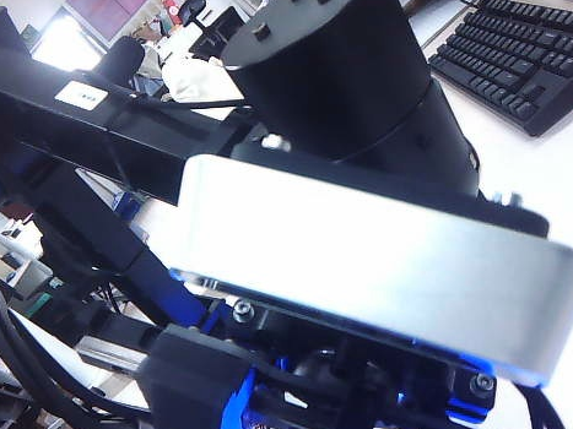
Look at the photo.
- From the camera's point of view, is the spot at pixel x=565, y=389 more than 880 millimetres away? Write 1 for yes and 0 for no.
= 0
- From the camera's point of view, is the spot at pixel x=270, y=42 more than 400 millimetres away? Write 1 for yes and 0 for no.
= 0
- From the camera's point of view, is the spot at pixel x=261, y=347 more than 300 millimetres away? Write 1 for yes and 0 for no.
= 0
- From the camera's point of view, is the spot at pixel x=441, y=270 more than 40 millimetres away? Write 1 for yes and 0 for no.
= 1
